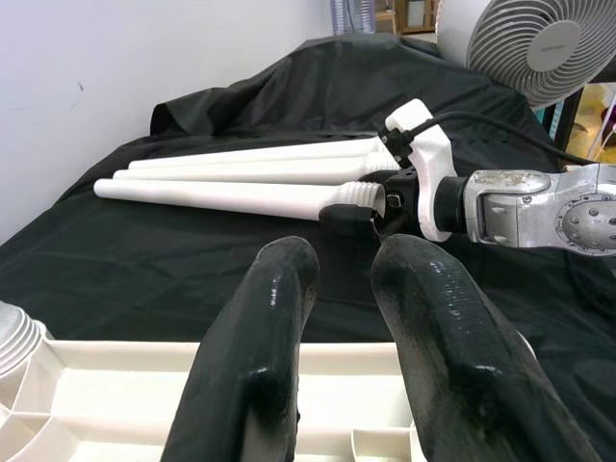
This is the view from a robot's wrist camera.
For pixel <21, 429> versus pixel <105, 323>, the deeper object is pixel <105, 323>.
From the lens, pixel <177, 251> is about 40.6 cm away.
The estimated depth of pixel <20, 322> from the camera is 26.6 cm.
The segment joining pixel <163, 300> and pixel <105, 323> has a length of 5.0 cm.
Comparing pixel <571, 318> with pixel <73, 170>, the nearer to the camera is pixel <571, 318>.
